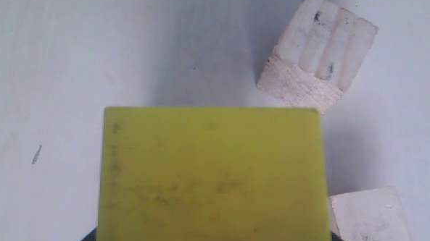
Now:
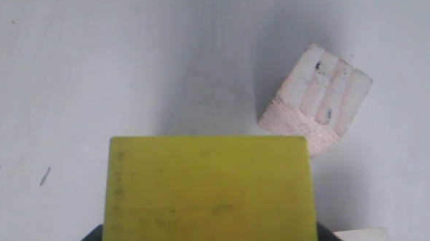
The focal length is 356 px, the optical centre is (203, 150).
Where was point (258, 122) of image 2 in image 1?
[257, 84]
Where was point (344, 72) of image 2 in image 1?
[346, 22]
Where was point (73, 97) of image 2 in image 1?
[60, 70]
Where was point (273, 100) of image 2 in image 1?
[270, 57]
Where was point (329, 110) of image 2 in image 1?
[331, 64]
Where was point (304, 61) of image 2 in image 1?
[301, 13]
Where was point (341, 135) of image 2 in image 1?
[344, 90]
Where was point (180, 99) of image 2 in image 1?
[173, 65]
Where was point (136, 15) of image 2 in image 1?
out of view
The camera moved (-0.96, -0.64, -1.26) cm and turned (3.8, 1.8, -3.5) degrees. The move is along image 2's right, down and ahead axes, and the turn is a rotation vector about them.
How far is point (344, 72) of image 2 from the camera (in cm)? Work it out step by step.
Same point in image 1: (346, 22)
Lens distortion: small
Without the rotation = (346, 22) rotated by (-3.8, -1.8, 3.5) degrees = (337, 58)
Disparity in y = 58 - 72 = -14 px
Pixels from centre = 58 - 150 = -92 px
Depth = (focal length × move down - pixels from centre × move ahead) / disparity = (356 × (-0.64) - (-92) × (-1.26)) / (-14) = (-227.84 - 115.92) / (-14) = -343.76 / (-14) = 24.6 cm
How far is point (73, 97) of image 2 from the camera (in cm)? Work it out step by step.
Same point in image 1: (60, 70)
Lens distortion: small
Without the rotation = (60, 70) rotated by (-3.8, -1.8, 3.5) degrees = (53, 85)
Disparity in x = 53 - 73 = -20 px
Pixels from centre = 53 - 203 = -150 px
Depth = (focal length × move right - pixels from centre × move ahead) / disparity = (356 × (-0.96) - (-150) × (-1.26)) / (-20) = (-341.76 - 189) / (-20) = -530.76 / (-20) = 26.5 cm
